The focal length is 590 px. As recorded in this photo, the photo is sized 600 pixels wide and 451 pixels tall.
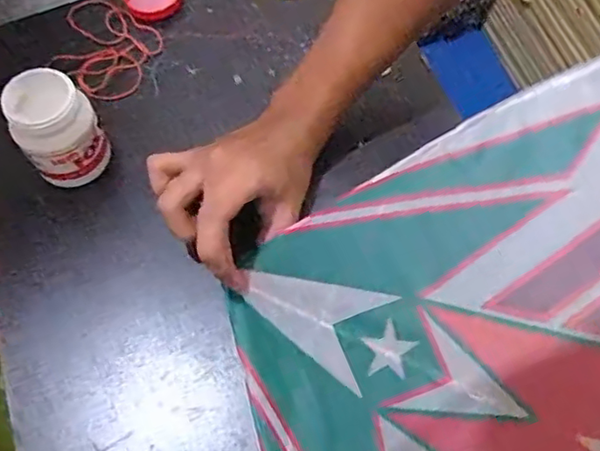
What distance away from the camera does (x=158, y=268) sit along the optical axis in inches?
17.65

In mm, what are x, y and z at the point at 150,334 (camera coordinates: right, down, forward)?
(-107, 79, 427)

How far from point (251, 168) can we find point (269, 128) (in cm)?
5.5

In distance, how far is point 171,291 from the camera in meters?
0.440

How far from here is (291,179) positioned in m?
0.425

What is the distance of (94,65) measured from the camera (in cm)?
51.7

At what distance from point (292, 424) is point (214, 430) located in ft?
0.184

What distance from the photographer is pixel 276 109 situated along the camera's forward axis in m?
0.436

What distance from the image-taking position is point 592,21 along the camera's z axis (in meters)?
0.852

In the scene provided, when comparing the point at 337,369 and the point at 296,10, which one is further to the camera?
the point at 296,10

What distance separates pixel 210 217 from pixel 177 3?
27.6 cm

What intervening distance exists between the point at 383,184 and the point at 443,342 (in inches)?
4.32

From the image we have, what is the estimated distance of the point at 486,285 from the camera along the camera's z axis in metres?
0.345

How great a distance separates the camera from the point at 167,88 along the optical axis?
522mm

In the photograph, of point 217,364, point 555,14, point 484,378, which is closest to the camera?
point 484,378

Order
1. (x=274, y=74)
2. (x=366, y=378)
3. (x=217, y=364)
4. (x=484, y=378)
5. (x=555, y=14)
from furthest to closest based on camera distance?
(x=555, y=14), (x=274, y=74), (x=217, y=364), (x=366, y=378), (x=484, y=378)

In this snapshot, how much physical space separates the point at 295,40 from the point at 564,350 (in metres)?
0.350

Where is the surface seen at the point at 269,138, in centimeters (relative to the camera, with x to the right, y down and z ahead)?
(-2.1, -6.1, 41.6)

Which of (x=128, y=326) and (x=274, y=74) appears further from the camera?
(x=274, y=74)

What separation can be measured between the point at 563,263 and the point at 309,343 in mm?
165

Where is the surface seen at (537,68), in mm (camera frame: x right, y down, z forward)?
(357, -236, 884)

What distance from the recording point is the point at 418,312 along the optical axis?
0.358 meters
